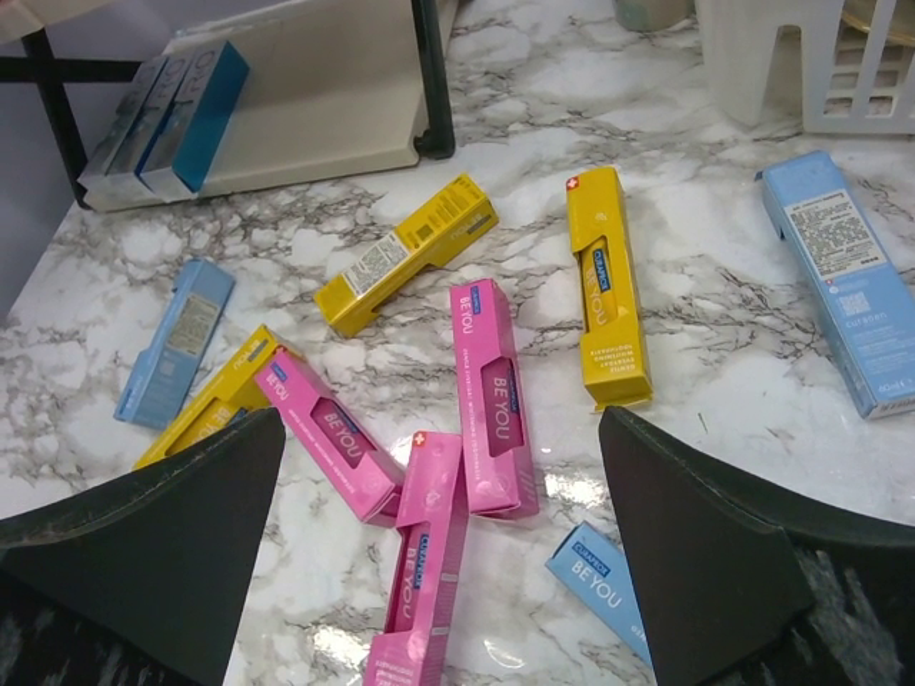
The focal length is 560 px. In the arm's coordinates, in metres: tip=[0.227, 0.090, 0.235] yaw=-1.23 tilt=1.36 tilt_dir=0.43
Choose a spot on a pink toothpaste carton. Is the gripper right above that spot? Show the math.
Pink toothpaste carton: pixel (408, 653)
Where the gripper would land: (582, 527)
Offset right in the image ~ -0.107 m
Offset up in the image ~ -0.061 m
Image right, in the arm's axes = (cos(yaw), sin(yaw)) = (cos(-1.23), sin(-1.23)) = (0.334, -0.942)
Image up, in the arm's axes = (-sin(yaw), cos(yaw)) = (0.942, 0.334)
Move = offset right * image right + offset up * image up = -0.107 * (0.334, -0.942) + (-0.061) * (0.942, 0.334) = (-0.093, 0.080) m
Goal = tip + move = (0.227, 0.090) + (-0.093, 0.080) = (0.134, 0.170) m
Distance to move = sqrt((-0.093)**2 + 0.080**2) = 0.123 m
Lined up (within 0.02 m)? 0.123 >= 0.02, so no
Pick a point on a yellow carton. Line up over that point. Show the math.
Yellow carton: pixel (459, 215)
Where the gripper would land: (582, 527)
Offset right in the image ~ -0.069 m
Offset up in the image ~ 0.236 m
Image right, in the arm's axes = (cos(yaw), sin(yaw)) = (cos(-1.23), sin(-1.23)) = (0.334, -0.942)
Image up, in the arm's axes = (-sin(yaw), cos(yaw)) = (0.942, 0.334)
Move = offset right * image right + offset up * image up = -0.069 * (0.334, -0.942) + 0.236 * (0.942, 0.334) = (0.199, 0.144) m
Goal = tip + move = (0.227, 0.090) + (0.199, 0.144) = (0.426, 0.234) m
Distance to move = sqrt(0.199**2 + 0.144**2) = 0.246 m
Already lined up (within 0.02 m)? 0.246 >= 0.02, so no
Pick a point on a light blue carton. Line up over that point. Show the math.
Light blue carton: pixel (865, 306)
Where the gripper would land: (582, 527)
Offset right in the image ~ 0.163 m
Offset up in the image ~ 0.103 m
Image right, in the arm's axes = (cos(yaw), sin(yaw)) = (cos(-1.23), sin(-1.23)) = (0.334, -0.942)
Image up, in the arm's axes = (-sin(yaw), cos(yaw)) = (0.942, 0.334)
Move = offset right * image right + offset up * image up = 0.163 * (0.334, -0.942) + 0.103 * (0.942, 0.334) = (0.151, -0.119) m
Goal = tip + move = (0.227, 0.090) + (0.151, -0.119) = (0.378, -0.029) m
Distance to move = sqrt(0.151**2 + (-0.119)**2) = 0.192 m
Already lined up (within 0.02 m)? 0.192 >= 0.02, so no
